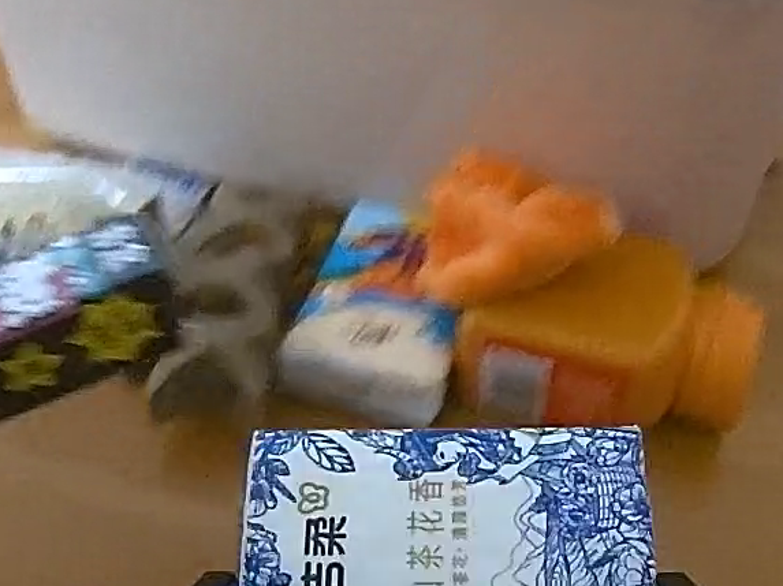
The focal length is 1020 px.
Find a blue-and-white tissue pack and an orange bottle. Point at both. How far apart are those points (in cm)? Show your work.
Blue-and-white tissue pack: at (413, 568), depth: about 11.6 cm
Orange bottle: at (626, 340), depth: about 25.7 cm
Gap across the image: about 5.5 cm
Depth gap = 25.7 - 11.6 = 14.1 cm
Straight-line distance = sqrt(gap across the image^2 + depth gap^2) = sqrt(5.5^2 + 14.1^2) = 15.1 cm
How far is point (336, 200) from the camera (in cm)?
32.1
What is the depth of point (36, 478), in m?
0.266
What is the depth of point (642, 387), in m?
0.259
